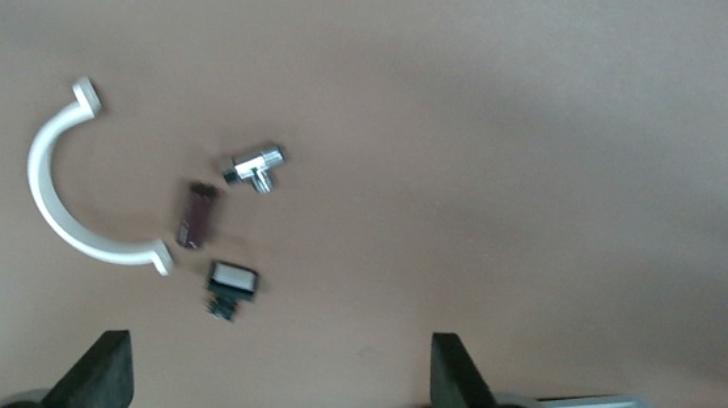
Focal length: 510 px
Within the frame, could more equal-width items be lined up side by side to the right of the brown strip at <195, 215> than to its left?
yes
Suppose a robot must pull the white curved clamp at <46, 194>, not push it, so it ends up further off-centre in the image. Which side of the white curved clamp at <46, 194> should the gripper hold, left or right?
left
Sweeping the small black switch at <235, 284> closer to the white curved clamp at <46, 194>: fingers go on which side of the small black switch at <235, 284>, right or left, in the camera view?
right
